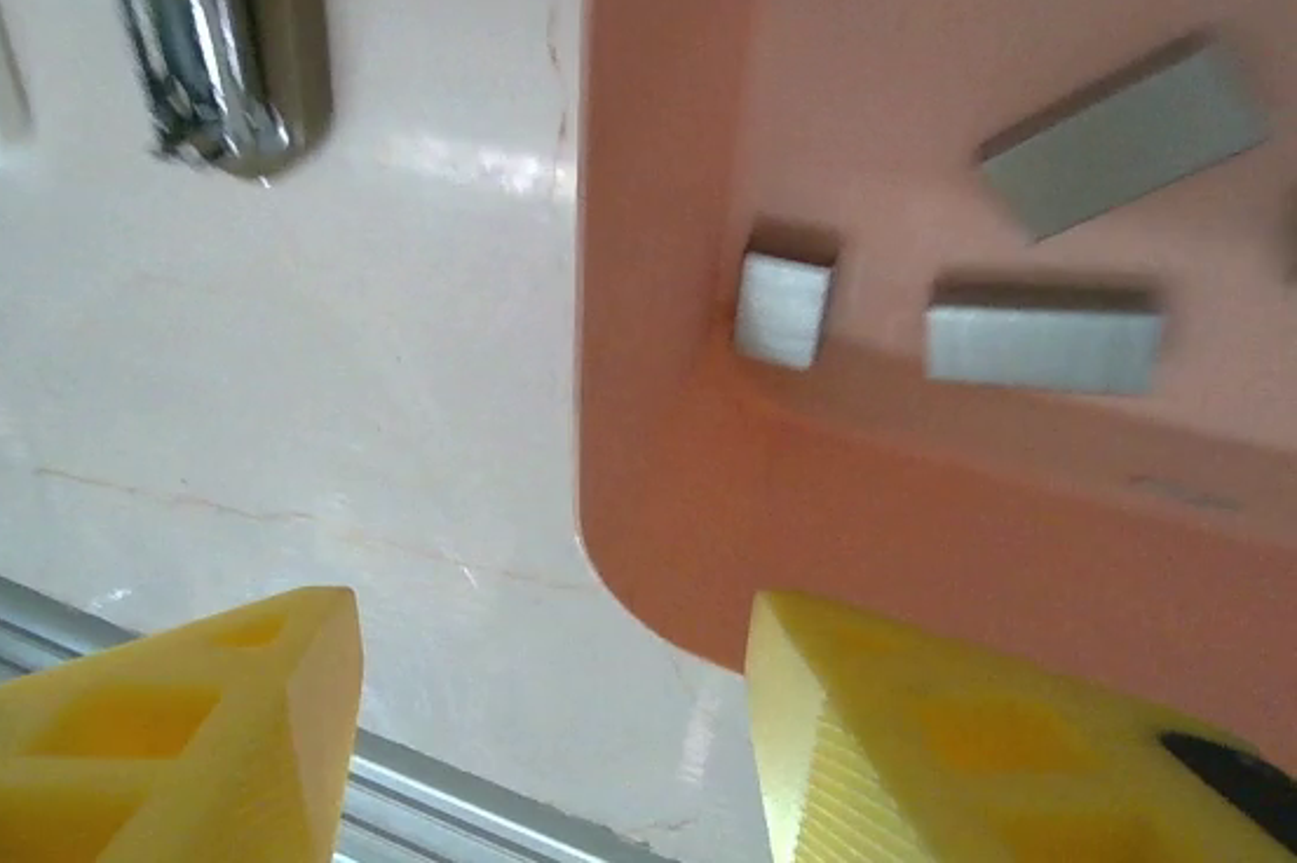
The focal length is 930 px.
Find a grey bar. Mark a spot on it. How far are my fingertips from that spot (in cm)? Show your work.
Where the fingertips would meet: pixel (555, 629), depth: about 9.4 cm
Grey bar: pixel (1169, 118), depth: about 9.7 cm
Forward = object depth - fingertip depth = 9.7 - 9.4 = 0.3 cm
Right of the fingertips: about 6.6 cm
Down from the fingertips: about -5.3 cm
Distance = sqrt(forward^2 + right^2 + down^2) = sqrt(0.3^2 + 6.6^2 + (-5.3)^2) = 8.5 cm
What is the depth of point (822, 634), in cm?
7.9
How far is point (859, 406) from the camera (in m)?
0.14
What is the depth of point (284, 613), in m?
0.08
